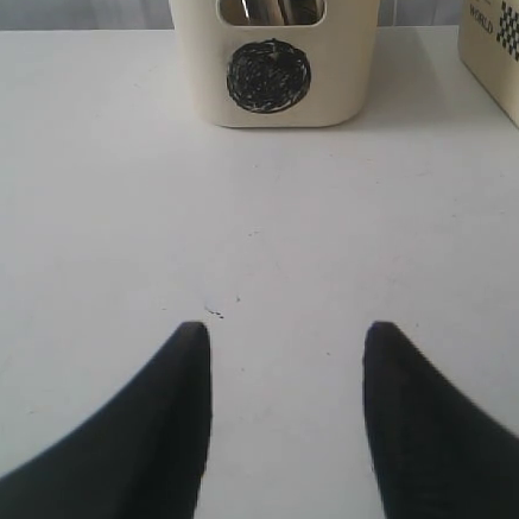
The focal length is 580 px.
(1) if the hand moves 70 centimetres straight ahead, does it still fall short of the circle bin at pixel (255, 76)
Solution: no
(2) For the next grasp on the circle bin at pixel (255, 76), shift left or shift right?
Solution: left
